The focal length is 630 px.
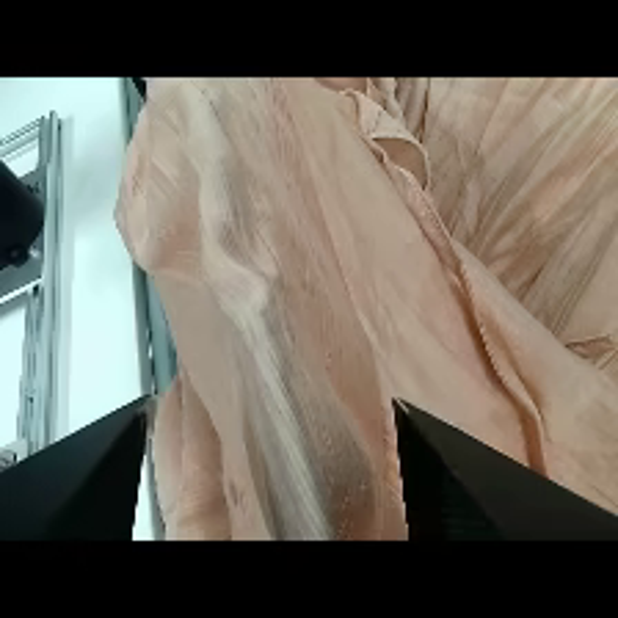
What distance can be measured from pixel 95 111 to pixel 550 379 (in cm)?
64.6

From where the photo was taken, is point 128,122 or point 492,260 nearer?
point 492,260

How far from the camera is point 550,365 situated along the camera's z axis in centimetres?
31.2

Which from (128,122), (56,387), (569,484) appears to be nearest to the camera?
(569,484)

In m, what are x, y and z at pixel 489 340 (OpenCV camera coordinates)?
(0.112, -0.001, 0.320)

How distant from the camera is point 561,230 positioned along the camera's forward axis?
351 mm

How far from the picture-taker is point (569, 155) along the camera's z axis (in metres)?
0.357

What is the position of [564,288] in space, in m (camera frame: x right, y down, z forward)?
(0.158, -0.029, 0.339)

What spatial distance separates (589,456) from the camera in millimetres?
292

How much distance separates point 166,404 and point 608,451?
25.7 centimetres

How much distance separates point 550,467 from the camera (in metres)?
0.296

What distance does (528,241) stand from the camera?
1.170ft

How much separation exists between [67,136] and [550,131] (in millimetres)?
578

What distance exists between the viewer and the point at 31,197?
2.097 feet

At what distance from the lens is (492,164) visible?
0.377 m

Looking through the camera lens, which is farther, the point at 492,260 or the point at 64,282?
the point at 64,282

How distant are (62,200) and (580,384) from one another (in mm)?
552

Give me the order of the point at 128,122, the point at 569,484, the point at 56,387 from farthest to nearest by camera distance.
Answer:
the point at 128,122 > the point at 56,387 > the point at 569,484

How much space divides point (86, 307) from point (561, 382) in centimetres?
38.6

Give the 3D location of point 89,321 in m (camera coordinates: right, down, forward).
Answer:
(-0.151, -0.018, 0.535)

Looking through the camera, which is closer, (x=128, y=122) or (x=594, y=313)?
(x=594, y=313)

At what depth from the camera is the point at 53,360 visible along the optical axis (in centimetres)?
52.4
